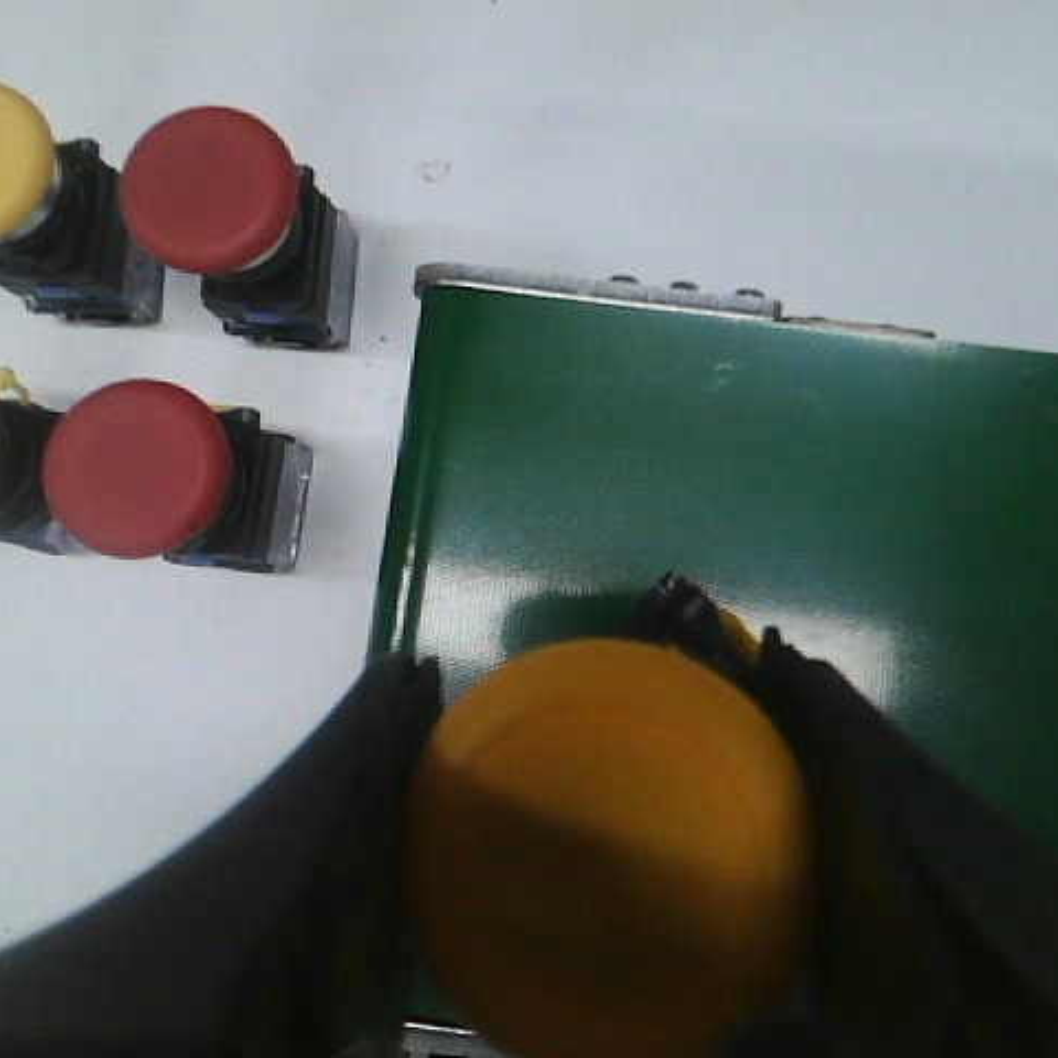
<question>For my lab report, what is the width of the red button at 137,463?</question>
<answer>3.7 cm</answer>
